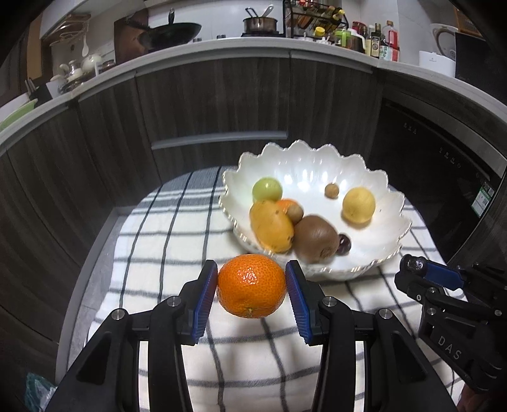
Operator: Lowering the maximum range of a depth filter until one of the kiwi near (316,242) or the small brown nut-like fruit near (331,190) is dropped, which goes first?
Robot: The small brown nut-like fruit
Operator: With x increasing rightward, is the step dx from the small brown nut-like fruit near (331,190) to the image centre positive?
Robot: No
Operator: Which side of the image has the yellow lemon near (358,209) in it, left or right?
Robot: Right
